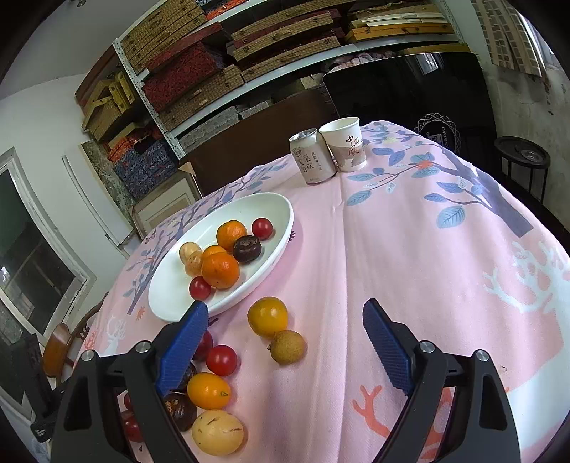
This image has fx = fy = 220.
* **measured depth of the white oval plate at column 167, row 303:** 11 inches
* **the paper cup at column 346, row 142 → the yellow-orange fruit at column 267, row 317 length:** 11 inches
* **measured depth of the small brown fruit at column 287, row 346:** 6 inches
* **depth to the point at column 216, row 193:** 24 inches
